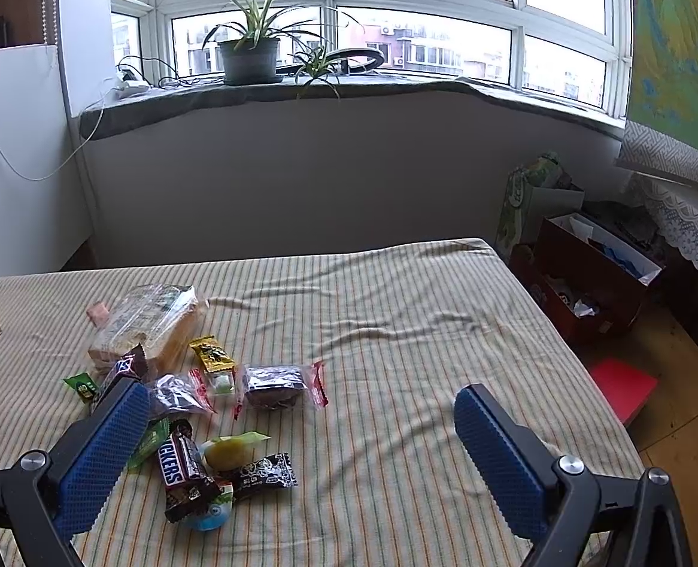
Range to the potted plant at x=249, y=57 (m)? About 0.708 m from the camera.
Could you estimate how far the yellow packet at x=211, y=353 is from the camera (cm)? The yellow packet at x=211, y=353 sits about 31.0 cm away.
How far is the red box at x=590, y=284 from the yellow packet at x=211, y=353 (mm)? Somewhere around 762 mm.
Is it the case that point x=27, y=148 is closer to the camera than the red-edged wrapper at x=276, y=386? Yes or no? No.
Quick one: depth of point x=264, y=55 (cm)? Around 72.3 cm.
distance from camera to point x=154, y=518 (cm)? Depth: 18.3 cm.
